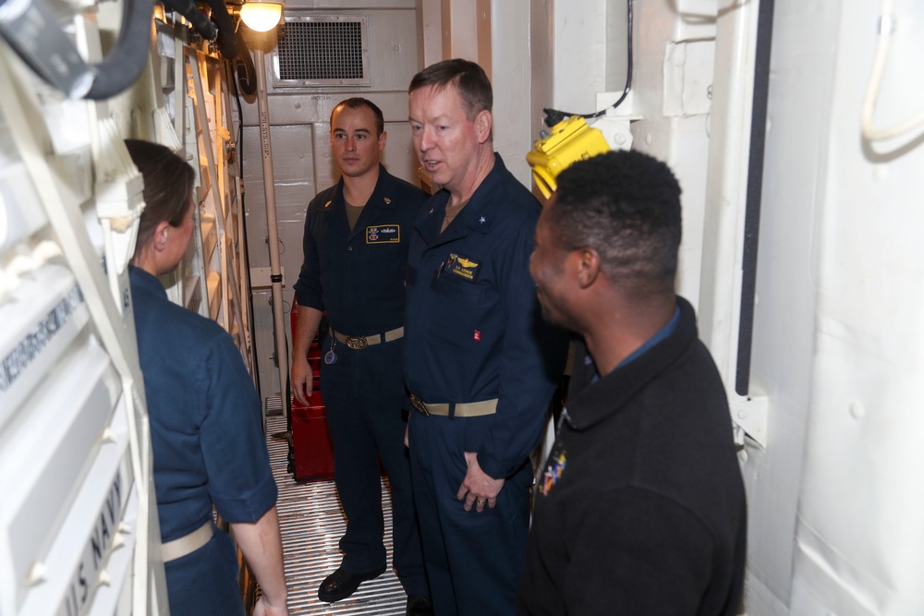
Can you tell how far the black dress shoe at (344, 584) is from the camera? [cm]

391.1 cm

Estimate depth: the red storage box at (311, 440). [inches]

179.7 in

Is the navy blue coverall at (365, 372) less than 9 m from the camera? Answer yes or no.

yes

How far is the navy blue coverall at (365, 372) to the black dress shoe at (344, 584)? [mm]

757 mm

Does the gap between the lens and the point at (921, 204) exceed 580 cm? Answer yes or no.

no

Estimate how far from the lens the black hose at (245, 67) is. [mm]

4762 mm

